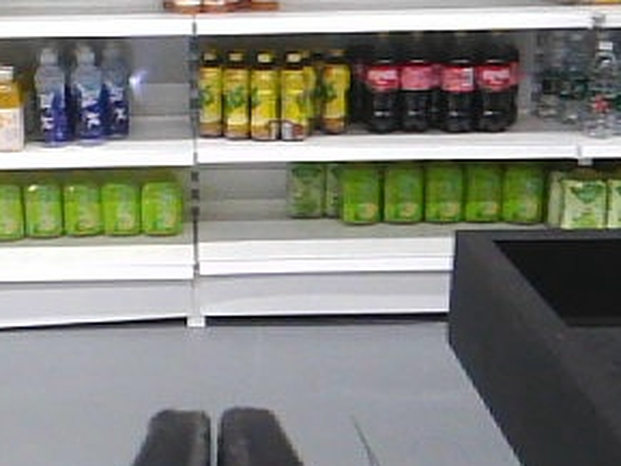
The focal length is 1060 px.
[INFO] pixel column 471, row 119/pixel column 35, row 413 farther from lens: pixel column 471, row 119
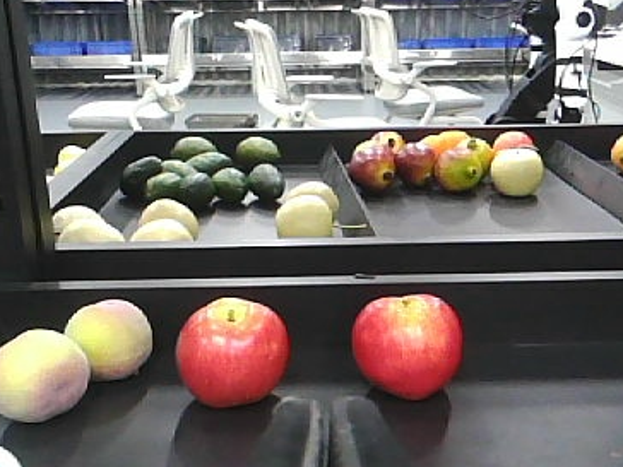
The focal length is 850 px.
[INFO] pixel column 617, row 445/pixel column 305, row 255 farther from lens: pixel column 305, row 255
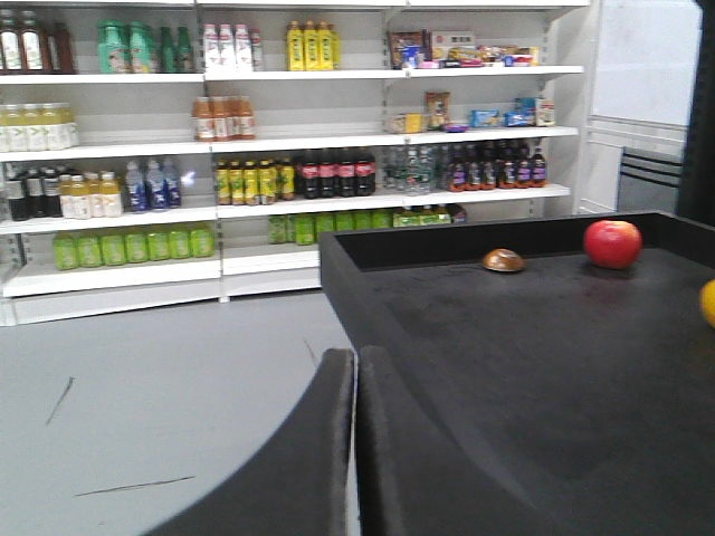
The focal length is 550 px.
[INFO] pixel column 60, row 518/pixel column 198, row 277 farther from lens: pixel column 198, row 277
